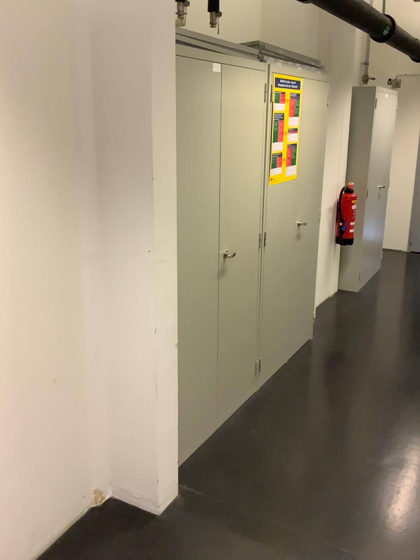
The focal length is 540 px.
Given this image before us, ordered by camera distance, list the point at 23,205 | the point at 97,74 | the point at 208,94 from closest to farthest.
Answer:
the point at 23,205, the point at 97,74, the point at 208,94

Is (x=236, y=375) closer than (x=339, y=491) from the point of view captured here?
No

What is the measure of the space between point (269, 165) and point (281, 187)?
25cm

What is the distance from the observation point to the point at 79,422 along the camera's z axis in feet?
7.34

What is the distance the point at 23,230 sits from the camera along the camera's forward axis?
178 centimetres

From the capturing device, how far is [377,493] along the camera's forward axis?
2436 mm

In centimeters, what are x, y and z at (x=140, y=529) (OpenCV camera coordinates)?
(-28, 101, 223)

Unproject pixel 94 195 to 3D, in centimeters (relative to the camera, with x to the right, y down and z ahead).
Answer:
(-44, -32, 205)

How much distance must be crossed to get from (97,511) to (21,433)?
61 cm

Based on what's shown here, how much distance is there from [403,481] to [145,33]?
2.20 meters

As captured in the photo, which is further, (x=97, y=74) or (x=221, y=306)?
(x=221, y=306)

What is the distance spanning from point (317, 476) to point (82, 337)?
4.18 ft

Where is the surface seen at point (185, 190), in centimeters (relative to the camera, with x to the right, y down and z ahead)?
(-11, -40, 237)

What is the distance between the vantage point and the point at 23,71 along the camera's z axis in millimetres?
1675

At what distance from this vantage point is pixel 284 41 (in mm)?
3559

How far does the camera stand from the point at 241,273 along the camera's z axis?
294 centimetres

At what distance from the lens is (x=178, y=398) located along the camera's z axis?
2.51 meters

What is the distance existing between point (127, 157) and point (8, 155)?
418 mm

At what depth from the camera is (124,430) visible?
2255 mm

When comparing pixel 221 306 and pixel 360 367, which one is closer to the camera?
pixel 221 306

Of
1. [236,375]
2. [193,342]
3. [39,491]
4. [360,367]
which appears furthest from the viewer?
[360,367]

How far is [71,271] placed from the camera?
6.71 ft

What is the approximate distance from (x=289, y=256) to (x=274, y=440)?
3.99 feet
